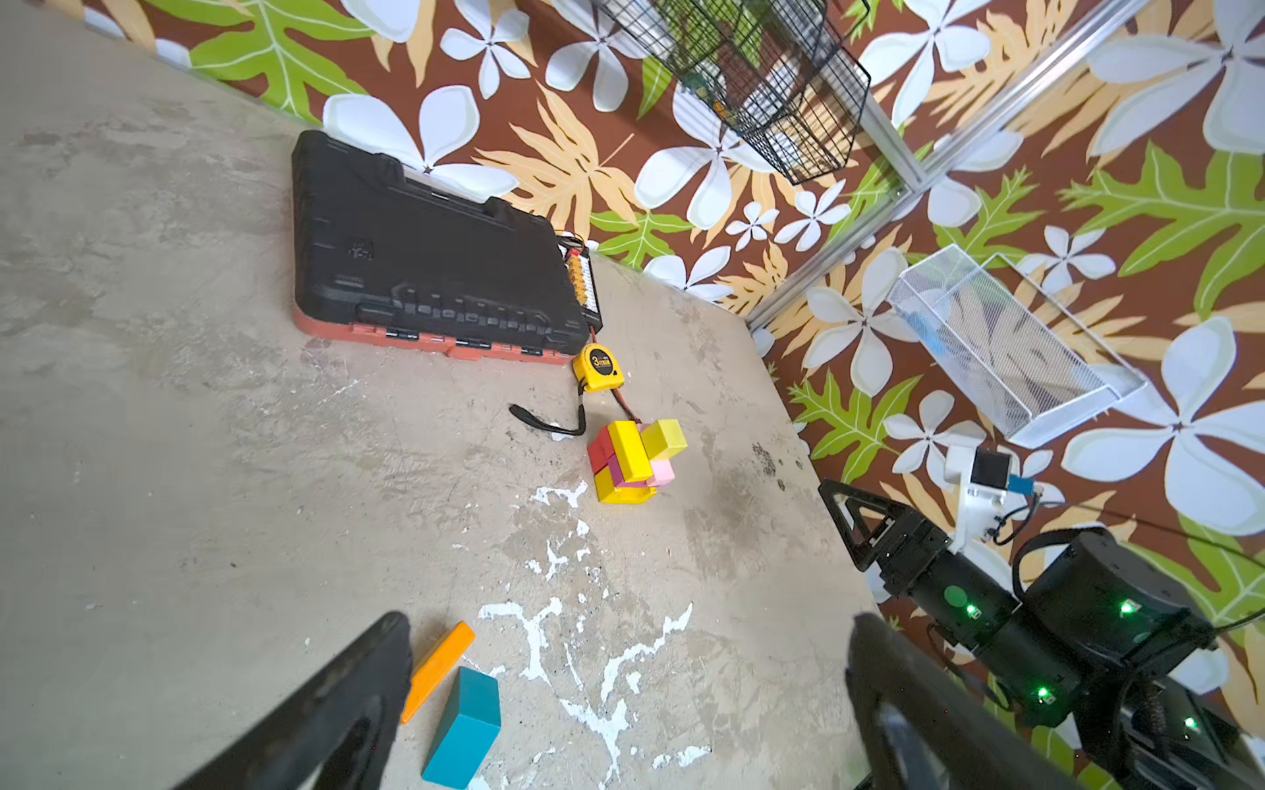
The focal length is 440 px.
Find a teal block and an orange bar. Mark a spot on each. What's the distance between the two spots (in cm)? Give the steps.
Teal block: pixel (468, 731), depth ≈ 27.0 cm
Orange bar: pixel (445, 654), depth ≈ 27.9 cm
Difference in the image plane ≈ 4.3 cm
Depth difference = 27.9 - 27.0 = 0.9 cm
Straight-line distance = √(difference in the image plane² + depth difference²) = √(4.3² + 0.9²) = 4.4 cm
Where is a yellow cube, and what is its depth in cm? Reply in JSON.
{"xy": [613, 495], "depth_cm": 45.0}
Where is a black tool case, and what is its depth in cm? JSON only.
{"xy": [415, 261], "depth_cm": 39.0}
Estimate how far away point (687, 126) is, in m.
0.631
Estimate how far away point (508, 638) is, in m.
0.335
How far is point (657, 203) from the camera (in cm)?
72.2
